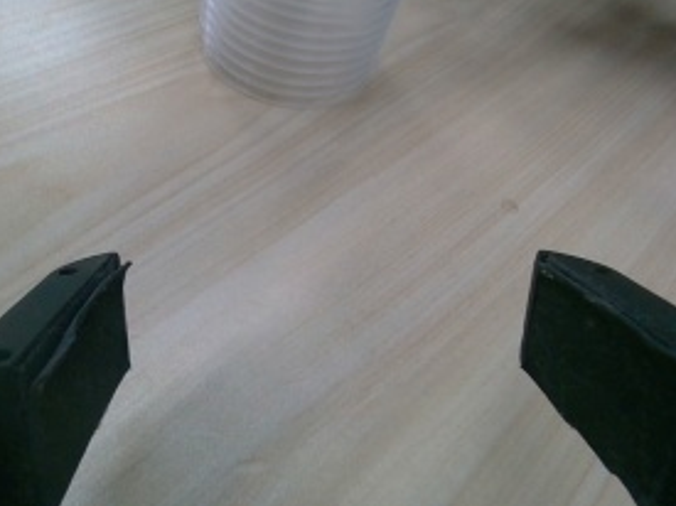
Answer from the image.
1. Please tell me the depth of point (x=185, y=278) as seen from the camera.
Looks like 0.149 m.
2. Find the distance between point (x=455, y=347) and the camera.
About 0.161 m from the camera.
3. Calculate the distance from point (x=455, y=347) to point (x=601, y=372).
Around 0.077 m, point to point.
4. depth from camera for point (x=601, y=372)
The depth is 0.084 m.
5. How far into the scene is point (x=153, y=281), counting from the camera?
It's roughly 0.145 m from the lens.
